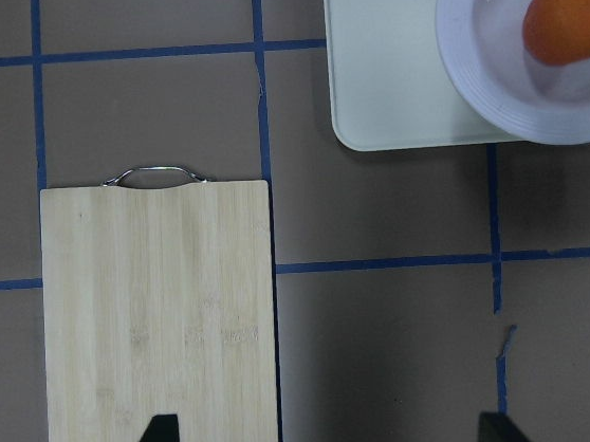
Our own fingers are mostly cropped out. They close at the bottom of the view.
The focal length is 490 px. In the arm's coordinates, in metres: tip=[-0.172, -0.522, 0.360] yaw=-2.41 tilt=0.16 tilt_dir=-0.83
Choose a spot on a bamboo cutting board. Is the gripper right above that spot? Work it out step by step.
Bamboo cutting board: pixel (160, 309)
Going straight down, the gripper lands at: (302, 319)
Gap right in the picture ≈ -0.149 m
Gap up in the picture ≈ 0.015 m
Picture right, in the arm's axes = (cos(yaw), sin(yaw)) = (cos(-2.41), sin(-2.41)) = (-0.744, -0.668)
Picture up, in the arm's axes = (-sin(yaw), cos(yaw)) = (0.668, -0.744)
Move = gap right × picture right + gap up × picture up = -0.149 × (-0.744, -0.668) + 0.015 × (0.668, -0.744) = (0.121, 0.088) m
Goal = tip + move = (-0.172, -0.522) + (0.121, 0.088) = (-0.051, -0.434) m
Distance to move = √(0.121² + 0.088²) = 0.150 m
Lined up (within 0.02 m)? 0.150 ≥ 0.02, so no
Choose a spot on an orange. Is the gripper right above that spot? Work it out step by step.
Orange: pixel (569, 29)
Going straight down, the gripper lands at: (302, 319)
Gap right in the picture ≈ 0.223 m
Gap up in the picture ≈ 0.245 m
Picture right, in the arm's axes = (cos(yaw), sin(yaw)) = (cos(-2.41), sin(-2.41)) = (-0.744, -0.668)
Picture up, in the arm's axes = (-sin(yaw), cos(yaw)) = (0.668, -0.744)
Move = gap right × picture right + gap up × picture up = 0.223 × (-0.744, -0.668) + 0.245 × (0.668, -0.744) = (-0.002, -0.331) m
Goal = tip + move = (-0.172, -0.522) + (-0.002, -0.331) = (-0.174, -0.853) m
Distance to move = √((-0.002)² + (-0.331)²) = 0.331 m
Lined up (within 0.02 m)? 0.331 ≥ 0.02, so no
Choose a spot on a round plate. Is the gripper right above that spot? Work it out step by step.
Round plate: pixel (569, 105)
Going straight down, the gripper lands at: (302, 319)
Gap right in the picture ≈ 0.245 m
Gap up in the picture ≈ 0.197 m
Picture right, in the arm's axes = (cos(yaw), sin(yaw)) = (cos(-2.41), sin(-2.41)) = (-0.744, -0.668)
Picture up, in the arm's axes = (-sin(yaw), cos(yaw)) = (0.668, -0.744)
Move = gap right × picture right + gap up × picture up = 0.245 × (-0.744, -0.668) + 0.197 × (0.668, -0.744) = (-0.051, -0.310) m
Goal = tip + move = (-0.172, -0.522) + (-0.051, -0.310) = (-0.223, -0.832) m
Distance to move = √((-0.051)² + (-0.310)²) = 0.314 m
Lined up (within 0.02 m)? 0.314 ≥ 0.02, so no
